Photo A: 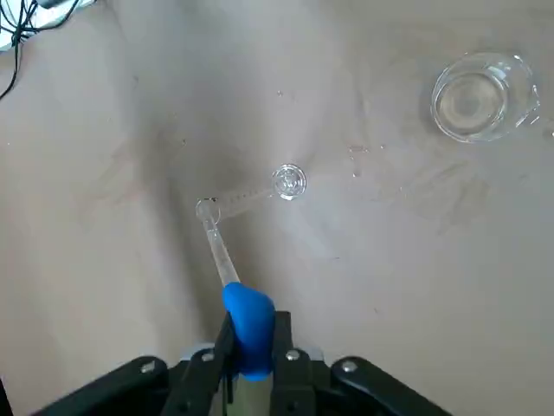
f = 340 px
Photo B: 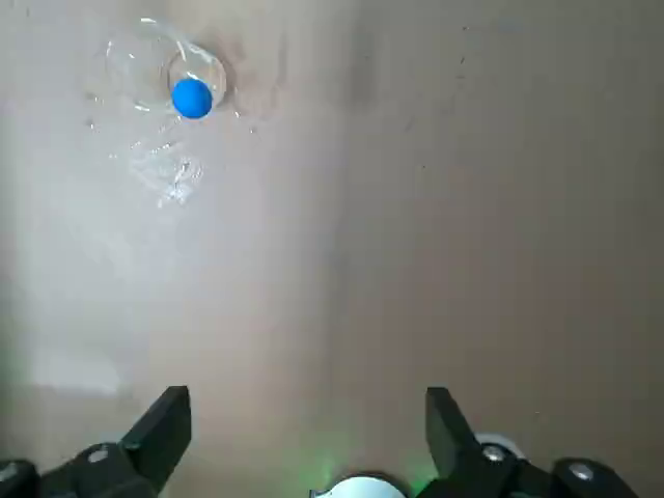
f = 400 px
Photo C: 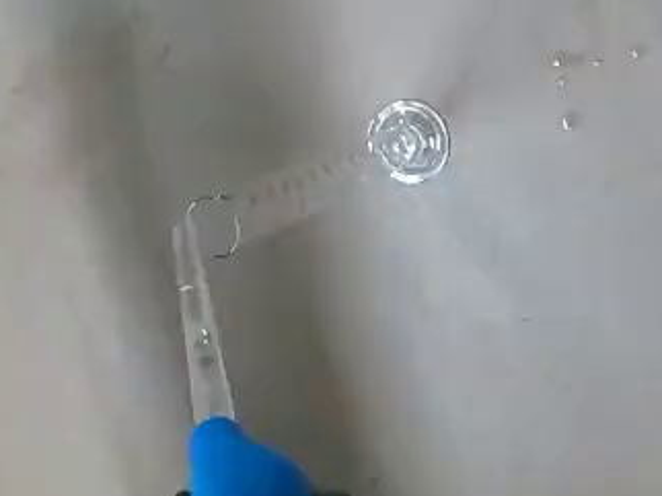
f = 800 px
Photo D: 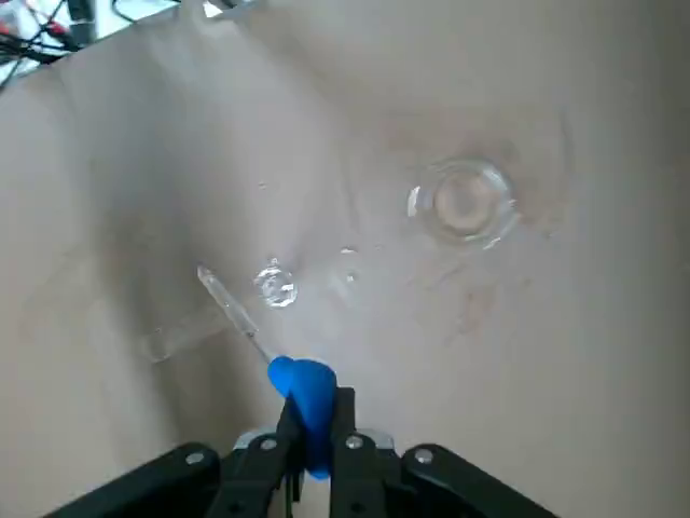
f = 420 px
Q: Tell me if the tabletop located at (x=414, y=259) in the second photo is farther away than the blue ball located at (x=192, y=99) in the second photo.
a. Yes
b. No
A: a. Yes
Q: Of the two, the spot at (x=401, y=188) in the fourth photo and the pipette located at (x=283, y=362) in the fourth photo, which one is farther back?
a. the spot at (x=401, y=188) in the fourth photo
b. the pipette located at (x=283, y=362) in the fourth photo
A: a. the spot at (x=401, y=188) in the fourth photo
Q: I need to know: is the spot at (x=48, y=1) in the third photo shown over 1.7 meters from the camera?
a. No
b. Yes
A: a. No
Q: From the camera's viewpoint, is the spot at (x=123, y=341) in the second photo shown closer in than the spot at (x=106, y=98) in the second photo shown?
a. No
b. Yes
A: a. No
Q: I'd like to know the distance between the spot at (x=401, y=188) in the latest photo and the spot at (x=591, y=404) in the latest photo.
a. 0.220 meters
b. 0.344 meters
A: b. 0.344 meters
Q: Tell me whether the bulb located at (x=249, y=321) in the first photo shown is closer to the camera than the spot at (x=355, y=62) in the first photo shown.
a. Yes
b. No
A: a. Yes
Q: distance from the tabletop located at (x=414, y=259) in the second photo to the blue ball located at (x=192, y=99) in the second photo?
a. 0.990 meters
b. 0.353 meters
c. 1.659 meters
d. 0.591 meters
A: b. 0.353 meters
